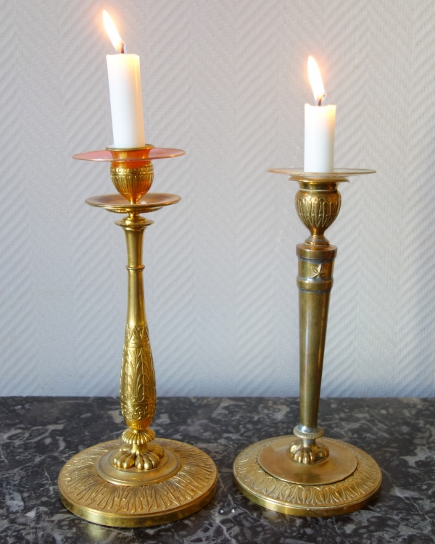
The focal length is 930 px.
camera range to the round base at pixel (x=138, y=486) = 0.645 metres.
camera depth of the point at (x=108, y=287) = 0.816 metres.
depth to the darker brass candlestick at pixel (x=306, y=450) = 0.674 metres.
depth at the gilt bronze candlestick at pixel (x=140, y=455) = 0.664 metres.
